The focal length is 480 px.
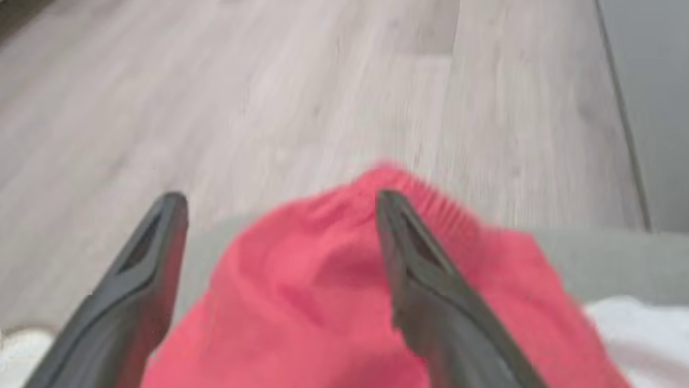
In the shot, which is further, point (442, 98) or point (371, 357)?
point (442, 98)

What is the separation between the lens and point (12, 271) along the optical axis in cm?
81.7

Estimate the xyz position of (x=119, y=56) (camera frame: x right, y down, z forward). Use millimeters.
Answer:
(-654, -401, 1310)

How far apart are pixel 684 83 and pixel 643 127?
9.2 centimetres

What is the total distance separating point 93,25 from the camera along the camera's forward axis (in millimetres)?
1480

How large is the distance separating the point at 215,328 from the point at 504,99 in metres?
0.904

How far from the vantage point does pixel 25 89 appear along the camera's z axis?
1.257m

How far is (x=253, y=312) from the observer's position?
6.03 inches

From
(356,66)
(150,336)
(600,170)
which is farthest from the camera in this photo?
(356,66)

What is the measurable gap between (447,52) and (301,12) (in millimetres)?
453

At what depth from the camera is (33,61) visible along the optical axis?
137.9 cm

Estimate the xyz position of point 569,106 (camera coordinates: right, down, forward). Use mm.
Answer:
(407, -161, 919)

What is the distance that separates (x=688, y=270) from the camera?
27.4 cm

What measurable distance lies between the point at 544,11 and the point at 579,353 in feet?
3.763

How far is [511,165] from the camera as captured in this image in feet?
2.794

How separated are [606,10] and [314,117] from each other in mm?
546

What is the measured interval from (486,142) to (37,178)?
0.937 m

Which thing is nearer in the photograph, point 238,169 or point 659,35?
point 659,35

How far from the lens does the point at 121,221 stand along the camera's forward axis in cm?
86.8

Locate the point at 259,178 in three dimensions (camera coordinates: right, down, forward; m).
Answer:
(-0.161, -0.030, 0.901)

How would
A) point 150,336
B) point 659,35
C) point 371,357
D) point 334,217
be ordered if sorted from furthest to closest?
point 659,35
point 334,217
point 371,357
point 150,336

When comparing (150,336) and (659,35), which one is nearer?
(150,336)

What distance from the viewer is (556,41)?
1053mm
